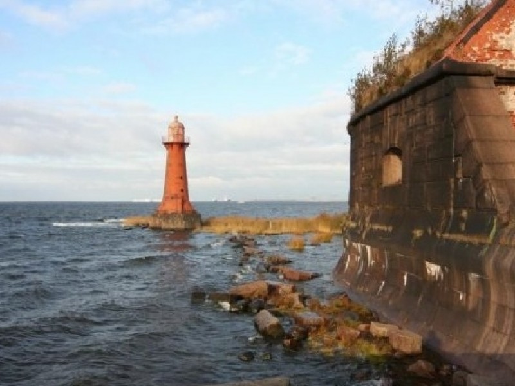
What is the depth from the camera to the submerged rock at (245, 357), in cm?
970.3
